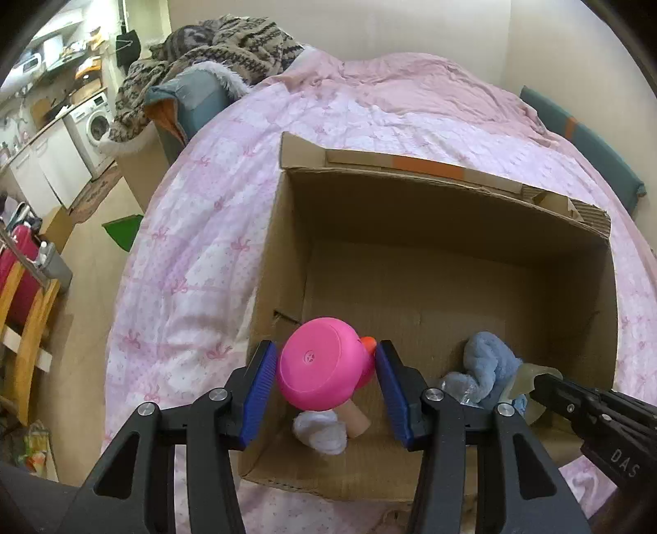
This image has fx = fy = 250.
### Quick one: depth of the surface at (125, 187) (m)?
Estimated at 1.379 m.

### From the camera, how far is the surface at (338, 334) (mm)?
The surface at (338, 334) sits about 108 mm away.

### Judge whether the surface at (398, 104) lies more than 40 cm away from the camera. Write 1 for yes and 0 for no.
1

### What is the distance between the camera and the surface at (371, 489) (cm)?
The surface at (371, 489) sits about 10.3 cm away.

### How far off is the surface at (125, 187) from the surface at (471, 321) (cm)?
Looks like 215.8 cm.

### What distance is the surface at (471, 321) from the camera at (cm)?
Around 20.7 cm.

